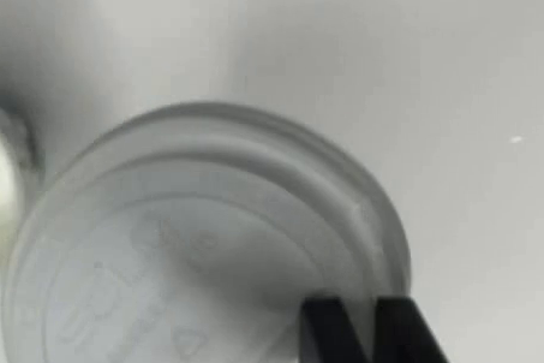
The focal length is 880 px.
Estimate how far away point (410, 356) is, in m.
0.142
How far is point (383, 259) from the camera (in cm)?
17.2
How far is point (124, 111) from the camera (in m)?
0.398
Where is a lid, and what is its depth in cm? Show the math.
Position in the image: (214, 218)
Endpoints: (9, 362), (359, 166)
Apparent size = sqrt((359 - 9)**2 + (362 - 166)**2) = 401 px
Actual size ~ 8.3 cm
Distance = focal length * actual size / apparent size = 880 * 8.3 / 401 = 18.2 cm
